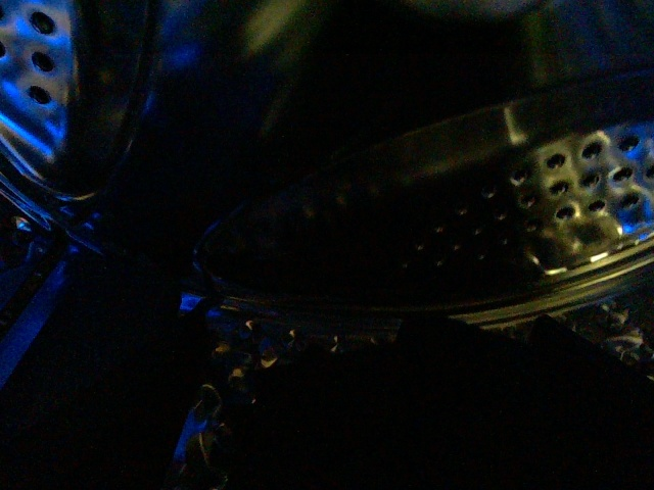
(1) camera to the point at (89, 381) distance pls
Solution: 173 millimetres.
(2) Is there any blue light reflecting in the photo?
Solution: Yes, there is.
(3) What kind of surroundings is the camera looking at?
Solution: A dim space with shiny metal surfaces
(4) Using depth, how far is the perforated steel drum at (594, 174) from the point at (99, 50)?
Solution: 253 millimetres.
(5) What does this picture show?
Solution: It is a very dark close-up of shiny, curved metal with rows of small holes, lit in places by blue and yellowish light, with dark shapes along the bottom.
